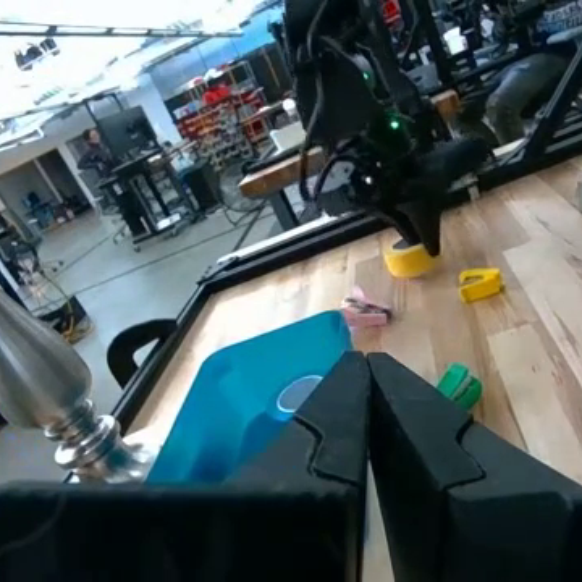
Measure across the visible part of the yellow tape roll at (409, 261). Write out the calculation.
True span ≈ 5.2 cm
Edges: (385, 259), (434, 259)
Apparent span = 434 - 385 = 49 px
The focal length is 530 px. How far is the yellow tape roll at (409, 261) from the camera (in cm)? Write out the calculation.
Depth = focal length × true span / apparent span = 530 × 5.2 / 49 = 56.2 cm
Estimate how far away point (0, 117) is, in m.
4.454
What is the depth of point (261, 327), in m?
0.660
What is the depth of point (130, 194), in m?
4.918
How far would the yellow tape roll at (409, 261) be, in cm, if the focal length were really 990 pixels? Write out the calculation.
Depth = focal length × true span / apparent span = 990 × 5.2 / 49 = 105.1 cm
